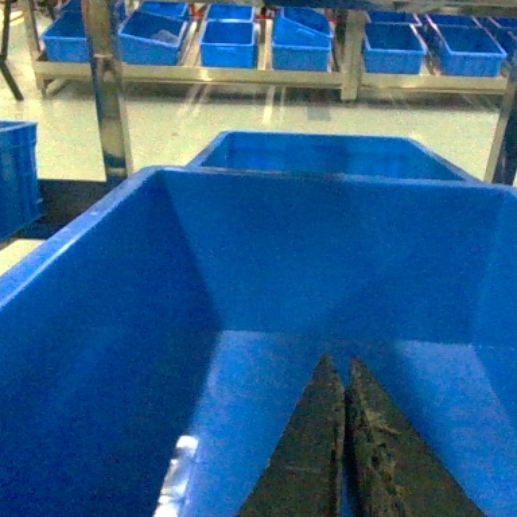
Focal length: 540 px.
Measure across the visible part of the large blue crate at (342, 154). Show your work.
Physical size ≈ 34.1 cm
Endpoints: (204, 148), (444, 160)
Apparent size = √((444 - 204)² + (160 - 148)²) = 240 px
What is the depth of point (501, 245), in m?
0.499
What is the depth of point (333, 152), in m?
0.937
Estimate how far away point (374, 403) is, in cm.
8.4
